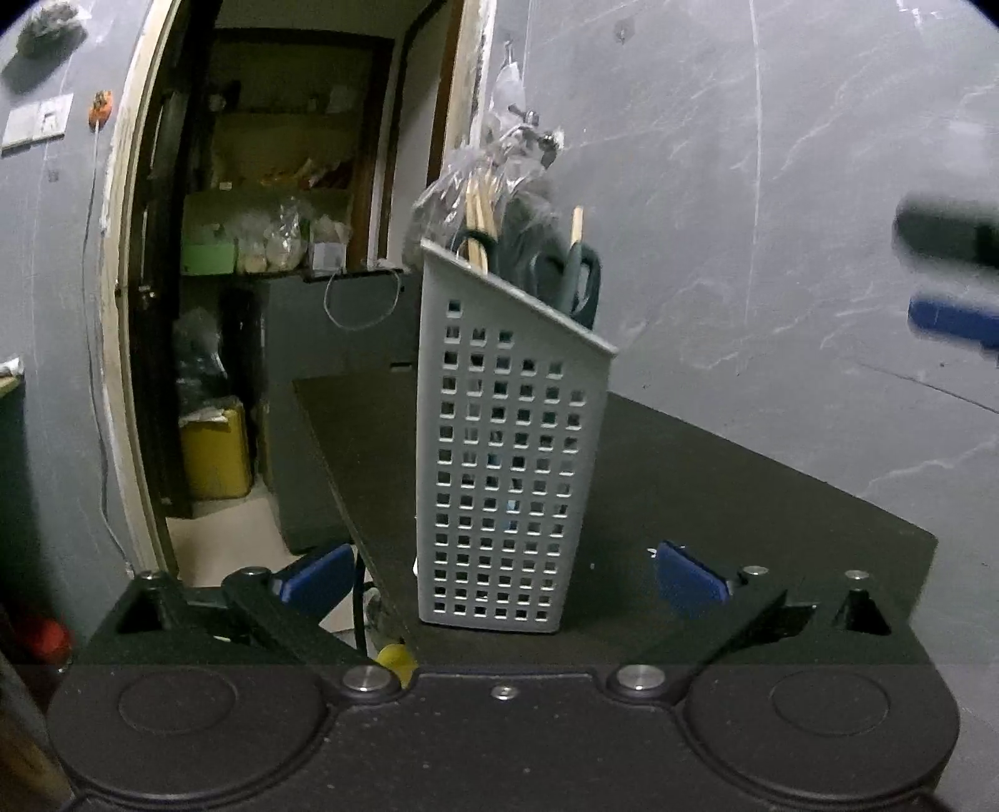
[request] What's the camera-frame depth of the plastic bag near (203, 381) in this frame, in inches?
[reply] approximately 60 inches
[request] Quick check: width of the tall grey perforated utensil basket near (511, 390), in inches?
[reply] approximately 3 inches
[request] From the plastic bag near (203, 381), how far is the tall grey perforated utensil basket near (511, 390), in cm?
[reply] approximately 180 centimeters
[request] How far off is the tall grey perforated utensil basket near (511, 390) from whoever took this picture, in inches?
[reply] approximately 7 inches
